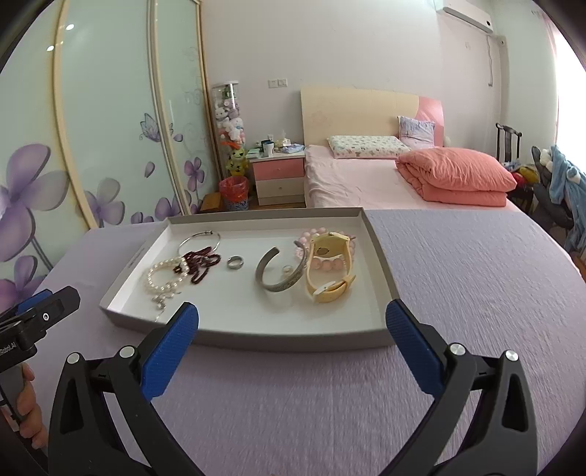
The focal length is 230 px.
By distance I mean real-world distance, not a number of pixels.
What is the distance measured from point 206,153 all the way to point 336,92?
1.34 metres

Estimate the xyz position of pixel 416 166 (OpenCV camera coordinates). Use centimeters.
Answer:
(74.3, -42.4, 115.5)

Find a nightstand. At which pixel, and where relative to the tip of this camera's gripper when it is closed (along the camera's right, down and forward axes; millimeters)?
[280,175], offset (-106, -577, 1796)

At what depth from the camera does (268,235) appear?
1.106 feet

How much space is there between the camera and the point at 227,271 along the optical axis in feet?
0.92

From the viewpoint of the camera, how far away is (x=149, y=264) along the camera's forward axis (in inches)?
11.70

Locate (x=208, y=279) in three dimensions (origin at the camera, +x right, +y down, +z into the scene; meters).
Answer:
(-0.105, 0.053, 0.269)

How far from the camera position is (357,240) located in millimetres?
303

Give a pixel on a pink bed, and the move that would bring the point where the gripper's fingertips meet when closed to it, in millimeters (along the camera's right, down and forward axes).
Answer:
(366, 182), offset (437, -365, 1140)

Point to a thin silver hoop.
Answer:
(200,239)

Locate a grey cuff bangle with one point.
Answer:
(278,281)

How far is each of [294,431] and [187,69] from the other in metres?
2.17

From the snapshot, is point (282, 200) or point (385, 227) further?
point (282, 200)

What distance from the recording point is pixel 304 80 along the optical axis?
1.74m

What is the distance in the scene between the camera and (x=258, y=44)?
152.2 centimetres

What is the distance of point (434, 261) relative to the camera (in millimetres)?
264

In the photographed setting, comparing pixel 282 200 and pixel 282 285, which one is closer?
pixel 282 285

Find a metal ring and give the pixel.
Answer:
(234, 262)

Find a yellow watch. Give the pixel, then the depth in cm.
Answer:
[330, 289], 22.0 cm

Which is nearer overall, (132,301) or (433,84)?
(132,301)

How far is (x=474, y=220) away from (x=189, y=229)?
0.53m

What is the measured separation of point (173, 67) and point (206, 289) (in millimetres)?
1790

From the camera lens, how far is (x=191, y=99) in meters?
1.51
